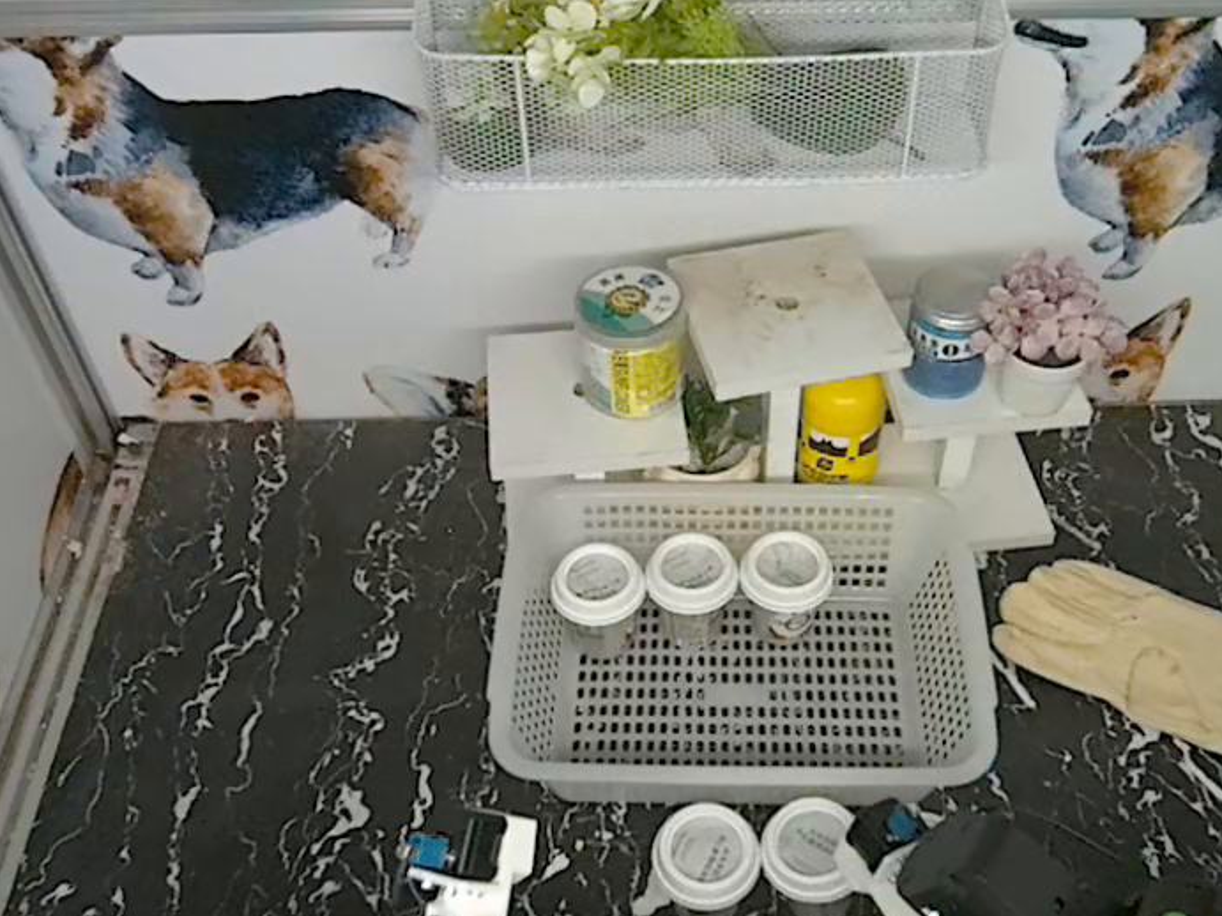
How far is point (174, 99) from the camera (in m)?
1.025
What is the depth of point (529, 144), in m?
0.903
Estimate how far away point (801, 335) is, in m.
0.979
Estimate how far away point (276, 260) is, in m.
1.136
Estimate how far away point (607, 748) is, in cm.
101.0
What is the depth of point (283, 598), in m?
1.119
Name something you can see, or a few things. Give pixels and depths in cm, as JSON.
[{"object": "small green plant under shelf", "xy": [722, 432], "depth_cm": 111.9}, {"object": "white stepped display shelf", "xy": [764, 322], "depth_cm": 98.7}, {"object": "pink flower pot", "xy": [1040, 322], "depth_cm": 94.3}, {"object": "blue white small jar", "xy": [945, 359], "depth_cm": 99.8}]
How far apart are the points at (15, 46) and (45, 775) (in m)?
0.546
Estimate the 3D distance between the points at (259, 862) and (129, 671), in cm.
21.5
